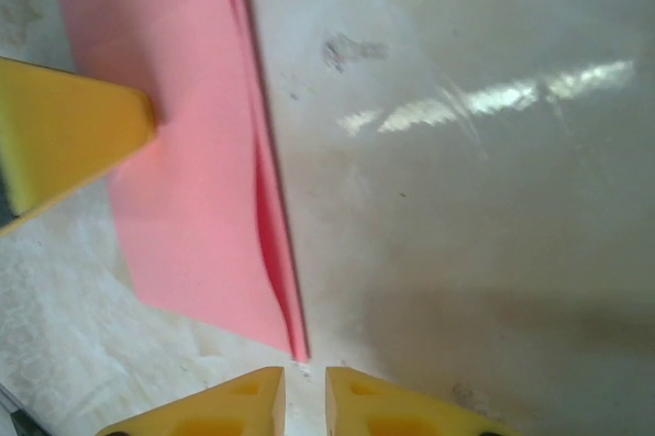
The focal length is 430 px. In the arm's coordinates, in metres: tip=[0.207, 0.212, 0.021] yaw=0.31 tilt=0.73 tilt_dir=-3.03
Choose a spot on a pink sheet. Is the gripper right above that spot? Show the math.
Pink sheet: at (157, 23)
Spot straight below the gripper: (344, 357)
Error right in the image: about -0.062 m
Error up in the image: about 0.079 m
Image right, in the arm's axes = (cos(yaw), sin(yaw)) = (cos(0.31), sin(0.31)) = (0.952, 0.305)
Image up, in the arm's axes = (-sin(yaw), cos(yaw)) = (-0.305, 0.952)
Move = error right * image right + error up * image up = -0.062 * (0.952, 0.305) + 0.079 * (-0.305, 0.952) = (-0.083, 0.056) m
New position = tip + move = (0.207, 0.212) + (-0.083, 0.056) = (0.124, 0.268) m
Distance to move = sqrt((-0.083)^2 + 0.056^2) = 0.100 m
Lined up (within 0.02 m)? 0.100 >= 0.02, so no
